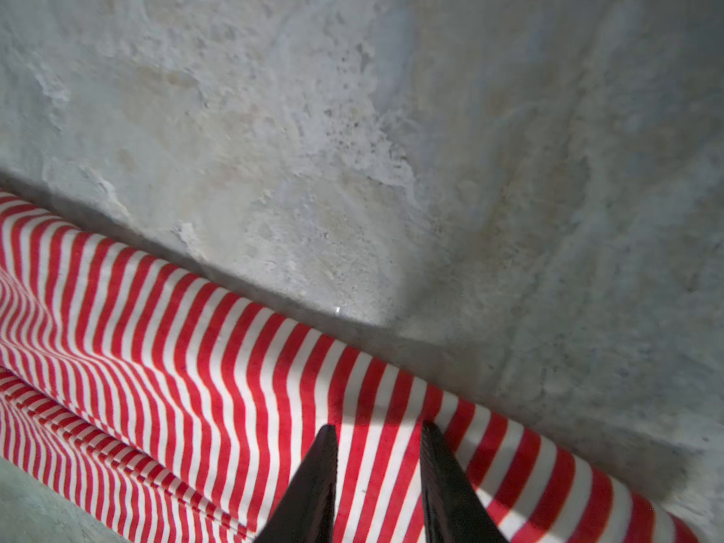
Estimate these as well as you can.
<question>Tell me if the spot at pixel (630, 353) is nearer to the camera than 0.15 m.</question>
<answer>yes</answer>
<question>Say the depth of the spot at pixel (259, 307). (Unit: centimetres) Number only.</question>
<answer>10.9</answer>
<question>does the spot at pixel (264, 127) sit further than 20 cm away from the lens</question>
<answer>no</answer>
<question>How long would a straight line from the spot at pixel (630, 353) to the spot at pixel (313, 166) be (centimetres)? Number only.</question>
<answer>9.4</answer>
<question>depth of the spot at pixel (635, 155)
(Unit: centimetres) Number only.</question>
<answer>6.1</answer>
